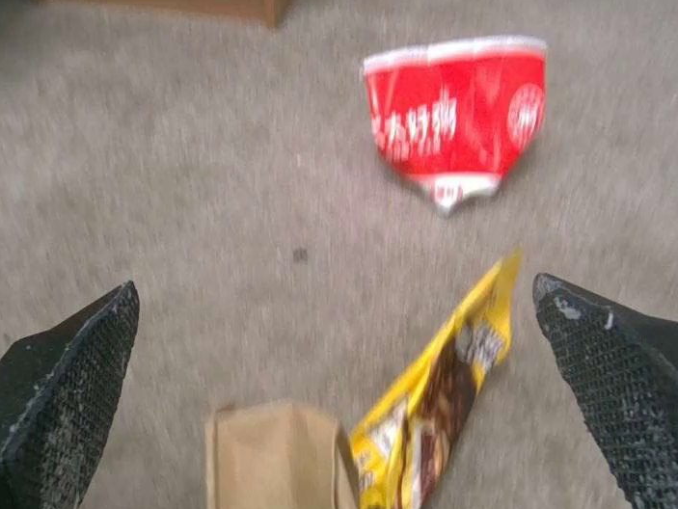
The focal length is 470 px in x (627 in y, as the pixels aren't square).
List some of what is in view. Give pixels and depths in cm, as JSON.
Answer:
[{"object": "yellow wrapper", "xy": [427, 407], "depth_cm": 27.3}]

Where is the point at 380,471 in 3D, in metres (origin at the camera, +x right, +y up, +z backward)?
(0.023, -0.092, -0.263)

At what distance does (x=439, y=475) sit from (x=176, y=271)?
227 millimetres

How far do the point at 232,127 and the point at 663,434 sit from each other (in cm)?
44.1

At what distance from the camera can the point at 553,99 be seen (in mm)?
517

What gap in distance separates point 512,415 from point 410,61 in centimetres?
23.0

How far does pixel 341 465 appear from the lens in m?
0.207

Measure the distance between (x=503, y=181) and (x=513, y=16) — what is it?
0.260 meters

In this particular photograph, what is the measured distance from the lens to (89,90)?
1.650ft

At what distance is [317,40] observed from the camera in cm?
57.6

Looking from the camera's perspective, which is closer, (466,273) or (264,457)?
(264,457)

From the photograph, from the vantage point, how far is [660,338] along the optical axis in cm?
9.2

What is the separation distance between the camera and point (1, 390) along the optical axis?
78 millimetres

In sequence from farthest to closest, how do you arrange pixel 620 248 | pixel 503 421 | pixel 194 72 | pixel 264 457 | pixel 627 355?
pixel 194 72 > pixel 620 248 > pixel 503 421 > pixel 264 457 > pixel 627 355

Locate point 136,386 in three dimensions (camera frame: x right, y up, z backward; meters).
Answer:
(-0.139, -0.067, -0.306)

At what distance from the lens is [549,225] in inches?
16.21

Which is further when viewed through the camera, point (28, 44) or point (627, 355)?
point (28, 44)

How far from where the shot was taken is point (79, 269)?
0.361 metres
